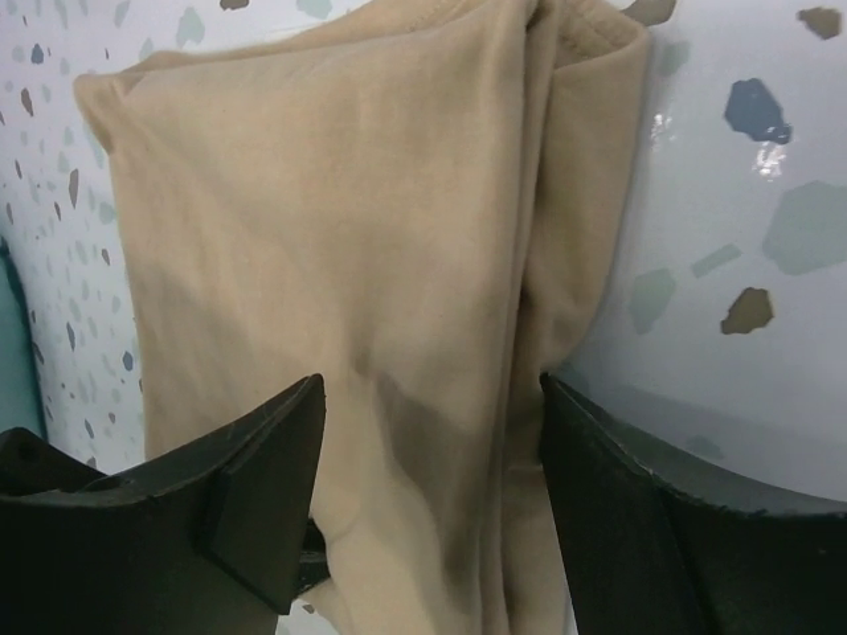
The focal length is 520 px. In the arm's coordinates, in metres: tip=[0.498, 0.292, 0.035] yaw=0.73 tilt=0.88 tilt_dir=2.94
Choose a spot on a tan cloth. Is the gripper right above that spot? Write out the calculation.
Tan cloth: pixel (372, 201)
Where the gripper would land: (429, 388)
Offset right in the picture ≈ -0.013 m
Offset up in the picture ≈ 0.052 m
Picture right, in the arm's axes = (cos(yaw), sin(yaw)) = (cos(0.73), sin(0.73)) = (0.745, 0.667)
Picture up, in the arm's axes = (-sin(yaw), cos(yaw)) = (-0.667, 0.745)
Move = offset right × picture right + offset up × picture up = -0.013 × (0.745, 0.667) + 0.052 × (-0.667, 0.745) = (-0.044, 0.030) m
Target = tip + move = (0.498, 0.292) + (-0.044, 0.030) = (0.454, 0.322) m
Length of the move = √((-0.044)² + 0.030²) = 0.053 m
Lined up (within 0.02 m)? 0.053 ≥ 0.02, so no
